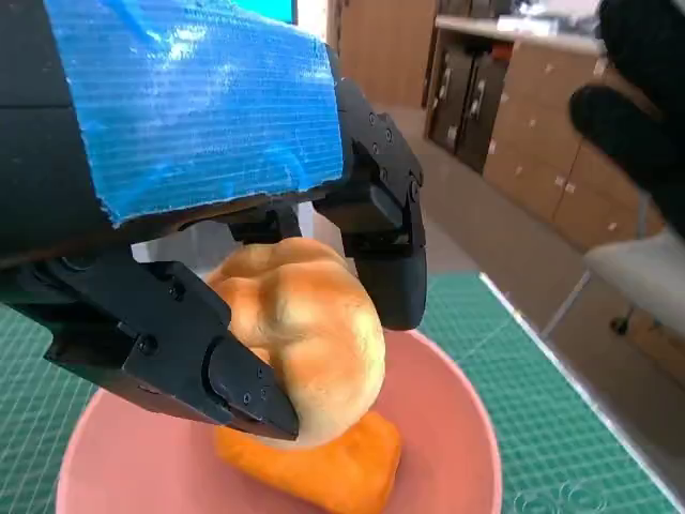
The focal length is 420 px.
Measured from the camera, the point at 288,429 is 11.5 cm away.
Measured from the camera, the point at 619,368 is 137.7 cm away.
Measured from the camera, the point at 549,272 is 184.7 cm away.
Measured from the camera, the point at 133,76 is 5.4 cm away.
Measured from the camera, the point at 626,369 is 137.8 cm away.
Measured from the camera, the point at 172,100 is 5.8 cm away.
